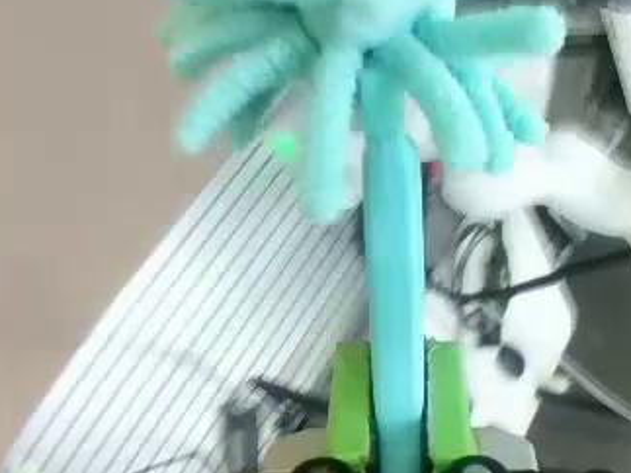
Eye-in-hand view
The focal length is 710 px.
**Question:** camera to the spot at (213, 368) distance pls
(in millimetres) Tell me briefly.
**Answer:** The camera sees the spot at (213, 368) at a depth of 1072 mm.

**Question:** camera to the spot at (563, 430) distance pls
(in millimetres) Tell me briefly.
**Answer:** The camera sees the spot at (563, 430) at a depth of 2821 mm.

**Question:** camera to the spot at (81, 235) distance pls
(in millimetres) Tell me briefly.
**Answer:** The camera sees the spot at (81, 235) at a depth of 741 mm.

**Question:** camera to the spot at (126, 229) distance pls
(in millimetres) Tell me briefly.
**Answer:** The camera sees the spot at (126, 229) at a depth of 781 mm.

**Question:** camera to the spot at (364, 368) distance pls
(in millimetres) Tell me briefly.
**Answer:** The camera sees the spot at (364, 368) at a depth of 136 mm.

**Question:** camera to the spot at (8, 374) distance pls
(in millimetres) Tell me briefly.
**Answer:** The camera sees the spot at (8, 374) at a depth of 695 mm.

